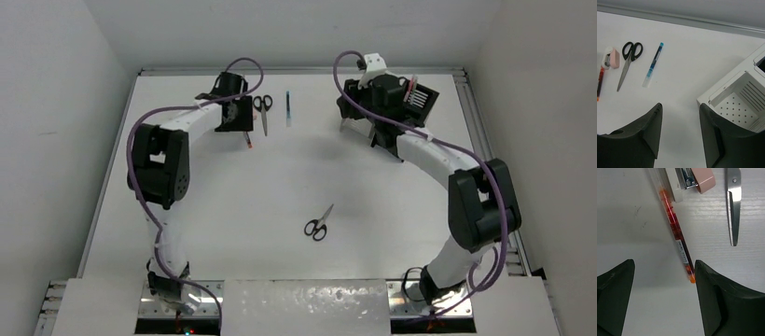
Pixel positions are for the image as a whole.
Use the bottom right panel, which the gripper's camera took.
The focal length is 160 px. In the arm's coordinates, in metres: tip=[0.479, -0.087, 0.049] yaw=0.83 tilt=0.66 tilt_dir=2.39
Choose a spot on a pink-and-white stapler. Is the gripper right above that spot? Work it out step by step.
Pink-and-white stapler: pixel (687, 168)
Where the gripper would land: (664, 251)
Gap right in the picture ≈ 0.023 m
Gap up in the picture ≈ 0.083 m
Picture right, in the arm's axes = (cos(yaw), sin(yaw)) = (cos(0.83), sin(0.83)) = (0.675, 0.738)
Picture up, in the arm's axes = (-sin(yaw), cos(yaw)) = (-0.738, 0.675)
Move = gap right × picture right + gap up × picture up = 0.023 × (0.675, 0.738) + 0.083 × (-0.738, 0.675) = (-0.046, 0.073) m
New position = tip + move = (0.479, -0.087) + (-0.046, 0.073) = (0.433, -0.014) m
Distance to move = √((-0.046)² + 0.073²) = 0.086 m
Lined up (within 0.02 m)? 0.086 ≥ 0.02, so no
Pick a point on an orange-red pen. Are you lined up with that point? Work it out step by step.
Orange-red pen: pixel (675, 224)
Where the gripper would land: (664, 251)
Gap right in the picture ≈ 0.012 m
Gap up in the picture ≈ 0.033 m
Picture right, in the arm's axes = (cos(yaw), sin(yaw)) = (cos(0.83), sin(0.83)) = (0.675, 0.738)
Picture up, in the arm's axes = (-sin(yaw), cos(yaw)) = (-0.738, 0.675)
Move = gap right × picture right + gap up × picture up = 0.012 × (0.675, 0.738) + 0.033 × (-0.738, 0.675) = (-0.016, 0.031) m
New position = tip + move = (0.479, -0.087) + (-0.016, 0.031) = (0.463, -0.056) m
Distance to move = √((-0.016)² + 0.031²) = 0.035 m
Lined up (within 0.02 m)? 0.035 ≥ 0.02, so no
